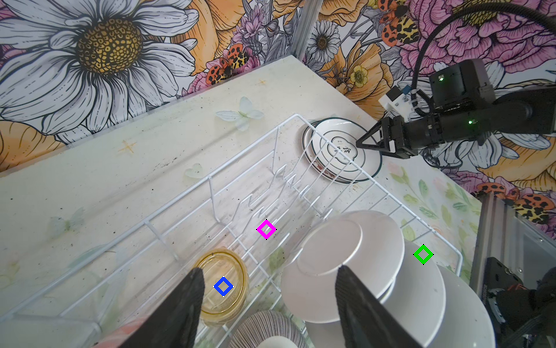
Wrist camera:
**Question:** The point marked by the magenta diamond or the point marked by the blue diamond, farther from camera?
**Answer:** point marked by the magenta diamond

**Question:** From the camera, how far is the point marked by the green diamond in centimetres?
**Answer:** 23.6

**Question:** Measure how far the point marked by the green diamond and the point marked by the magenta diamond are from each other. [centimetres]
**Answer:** 22.5

